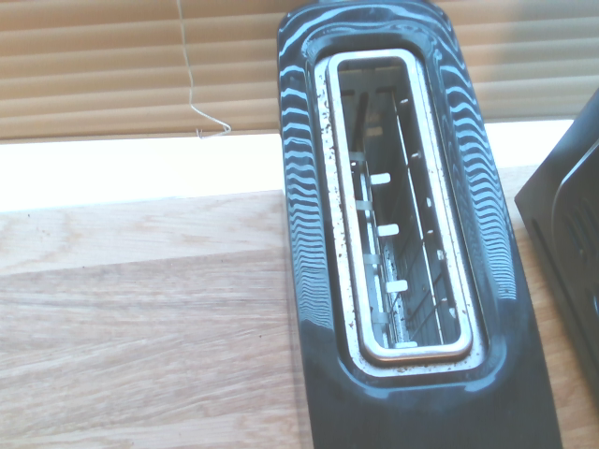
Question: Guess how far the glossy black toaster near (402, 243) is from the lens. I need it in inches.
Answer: 10.6in.

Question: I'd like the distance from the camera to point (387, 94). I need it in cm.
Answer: 27.2cm.

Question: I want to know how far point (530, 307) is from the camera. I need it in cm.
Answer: 20.8cm.

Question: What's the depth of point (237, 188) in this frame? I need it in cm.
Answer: 40.5cm.

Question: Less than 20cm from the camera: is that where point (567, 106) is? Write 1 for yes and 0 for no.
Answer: 0

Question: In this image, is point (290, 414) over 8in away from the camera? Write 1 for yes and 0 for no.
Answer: 1

